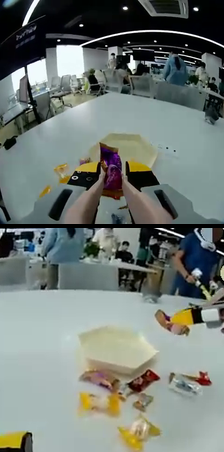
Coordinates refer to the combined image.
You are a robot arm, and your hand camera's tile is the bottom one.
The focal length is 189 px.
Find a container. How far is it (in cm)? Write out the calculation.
Position in the image: (115, 349)
Opposite edges: (79, 341), (154, 362)
Span in pixels = √((154 - 79)² + (362 - 341)²) = 78 px
Real span ≈ 20.9 cm
Depth = focal length · real span / span in pixels = 189 · 20.9 / 78 = 50.6 cm
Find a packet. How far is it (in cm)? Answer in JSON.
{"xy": [164, 320], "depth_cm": 36.6}
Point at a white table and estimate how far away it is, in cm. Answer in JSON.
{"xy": [5, 355], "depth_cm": 40.1}
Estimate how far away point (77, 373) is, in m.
0.406
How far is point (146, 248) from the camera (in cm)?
394.0
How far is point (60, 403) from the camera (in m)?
0.321
